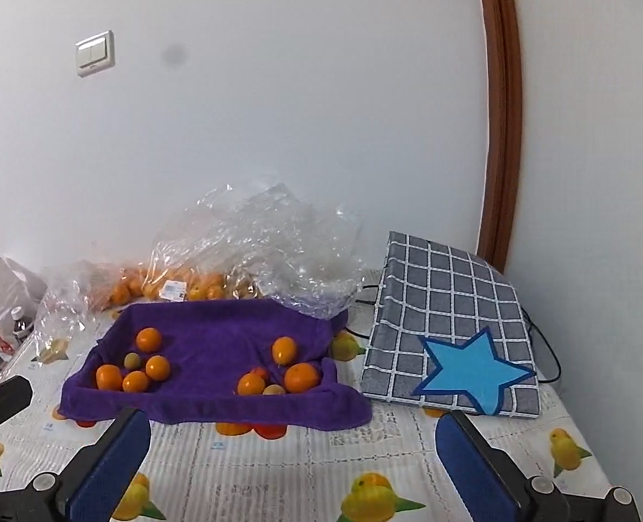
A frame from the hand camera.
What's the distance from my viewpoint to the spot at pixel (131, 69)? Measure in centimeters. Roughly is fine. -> Approximately 51 cm.
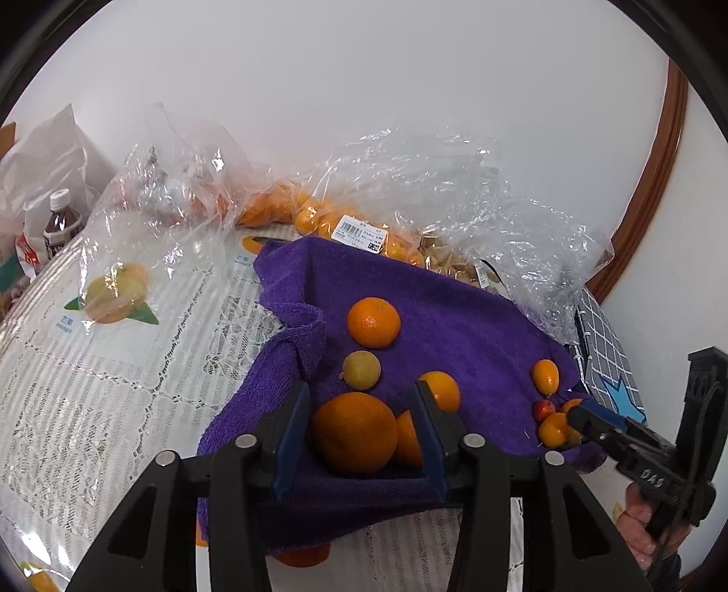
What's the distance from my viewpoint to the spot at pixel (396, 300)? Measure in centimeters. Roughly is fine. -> Approximately 27 cm.
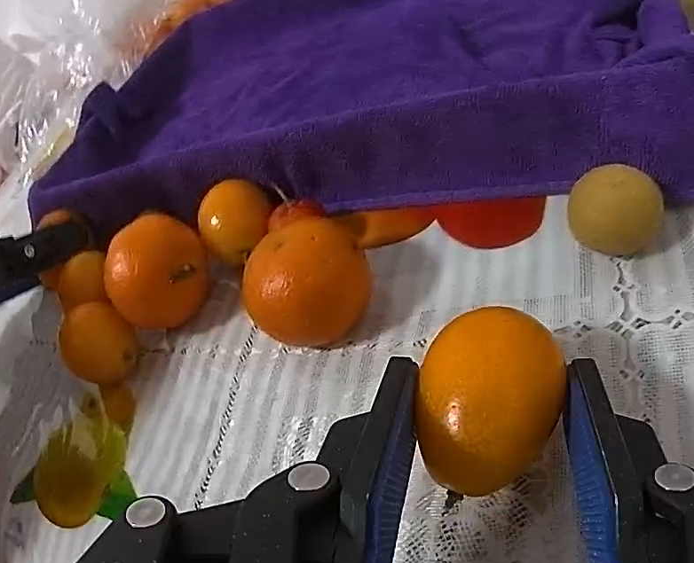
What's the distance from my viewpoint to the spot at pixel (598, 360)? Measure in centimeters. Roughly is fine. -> Approximately 13 cm.
